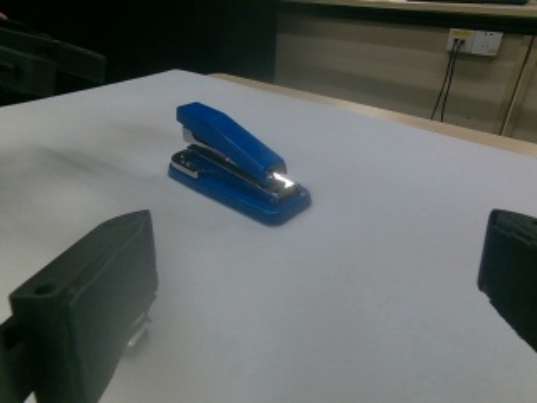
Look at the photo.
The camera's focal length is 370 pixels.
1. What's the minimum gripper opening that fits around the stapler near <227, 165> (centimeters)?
5.9 centimeters
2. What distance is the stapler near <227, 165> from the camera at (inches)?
11.6 inches
